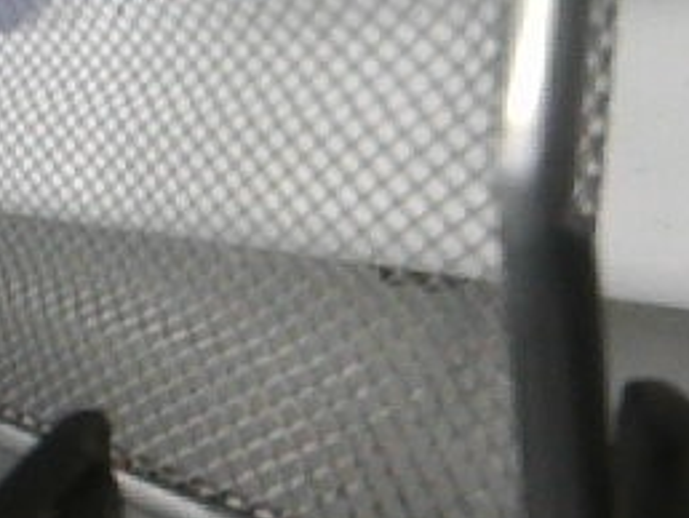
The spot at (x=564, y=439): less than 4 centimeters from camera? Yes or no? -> No.
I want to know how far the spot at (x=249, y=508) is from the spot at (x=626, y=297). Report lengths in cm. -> 9.6 centimeters.
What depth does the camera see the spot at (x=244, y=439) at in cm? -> 18.3 centimeters.
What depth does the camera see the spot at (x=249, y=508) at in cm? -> 16.2 centimeters.
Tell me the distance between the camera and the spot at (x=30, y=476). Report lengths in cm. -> 10.1 centimeters.
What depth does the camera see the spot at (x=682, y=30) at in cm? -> 22.5 centimeters.
